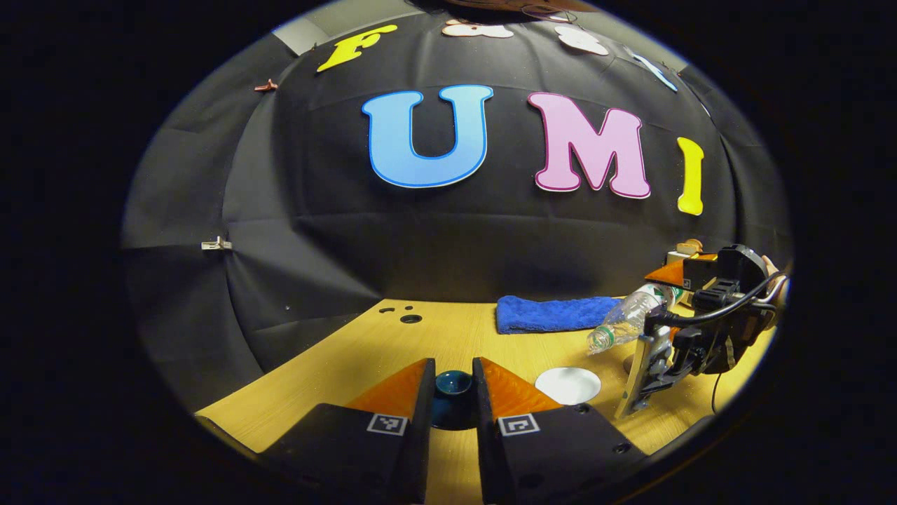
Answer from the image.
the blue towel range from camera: 50 cm
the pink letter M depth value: 41 cm
